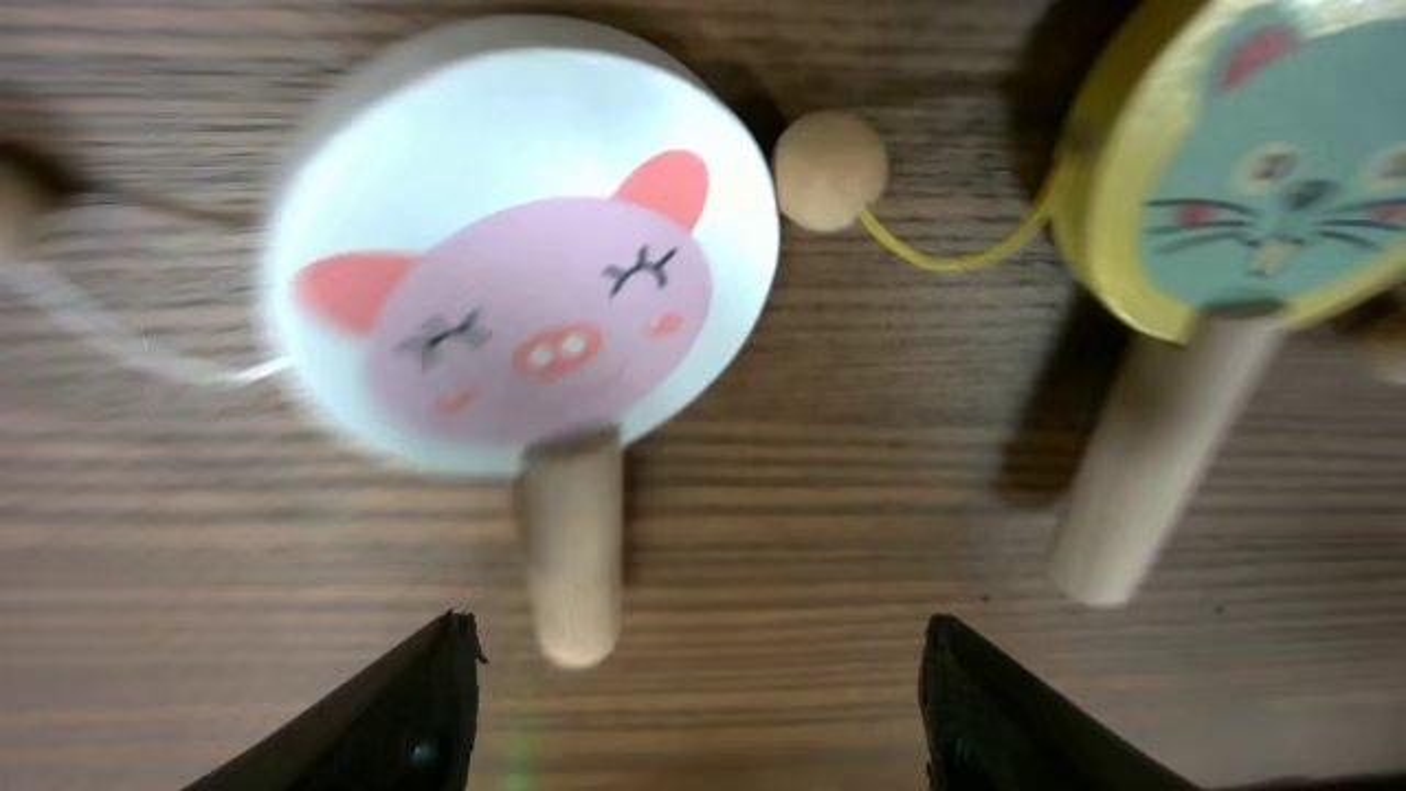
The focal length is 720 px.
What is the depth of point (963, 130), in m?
0.077
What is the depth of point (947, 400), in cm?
10.7
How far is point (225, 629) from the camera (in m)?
0.127
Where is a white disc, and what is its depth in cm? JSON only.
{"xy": [523, 240], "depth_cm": 6.1}
